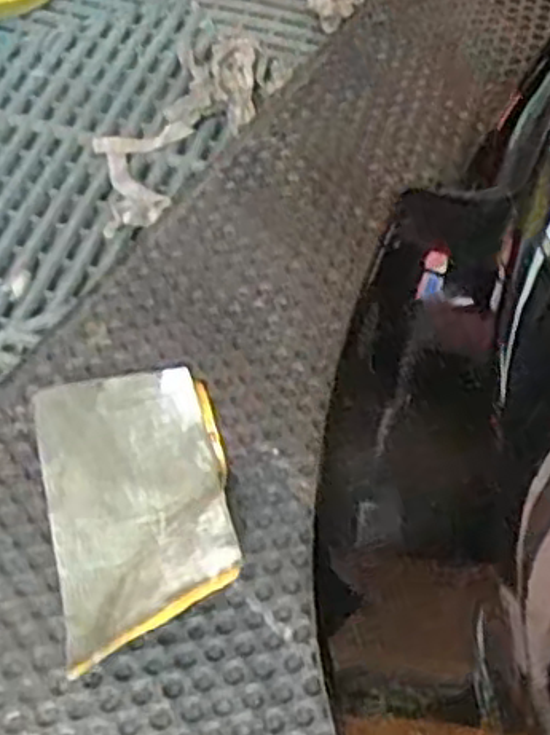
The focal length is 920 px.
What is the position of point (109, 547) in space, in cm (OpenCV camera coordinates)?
(-6.2, 6.8, 35.8)

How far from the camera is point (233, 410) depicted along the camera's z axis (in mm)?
397

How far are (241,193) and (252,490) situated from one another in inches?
6.35

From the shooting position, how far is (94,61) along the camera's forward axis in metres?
0.527

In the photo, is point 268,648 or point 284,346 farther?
point 284,346

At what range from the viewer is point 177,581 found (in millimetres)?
326

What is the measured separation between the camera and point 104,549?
0.358 m

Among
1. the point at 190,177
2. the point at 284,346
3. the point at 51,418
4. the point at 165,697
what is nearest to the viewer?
the point at 165,697

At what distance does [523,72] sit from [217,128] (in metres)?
0.175

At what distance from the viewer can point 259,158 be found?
47.4cm

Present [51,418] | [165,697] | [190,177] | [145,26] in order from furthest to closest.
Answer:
[145,26] → [190,177] → [51,418] → [165,697]

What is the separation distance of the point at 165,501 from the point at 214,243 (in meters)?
0.137

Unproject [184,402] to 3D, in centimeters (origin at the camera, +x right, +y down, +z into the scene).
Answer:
(-3.8, 1.4, 39.3)

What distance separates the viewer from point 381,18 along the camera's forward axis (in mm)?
530

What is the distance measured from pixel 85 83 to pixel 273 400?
236 millimetres

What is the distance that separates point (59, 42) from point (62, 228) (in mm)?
141

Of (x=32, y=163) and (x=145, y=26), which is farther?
(x=145, y=26)

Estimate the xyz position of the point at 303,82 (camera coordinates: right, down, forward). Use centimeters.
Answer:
(1.6, -16.0, 50.5)

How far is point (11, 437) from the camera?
1.271ft

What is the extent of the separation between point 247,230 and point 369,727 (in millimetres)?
236

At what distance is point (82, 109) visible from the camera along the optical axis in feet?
1.656

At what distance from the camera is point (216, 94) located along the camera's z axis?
1.607ft

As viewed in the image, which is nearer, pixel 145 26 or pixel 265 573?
pixel 265 573
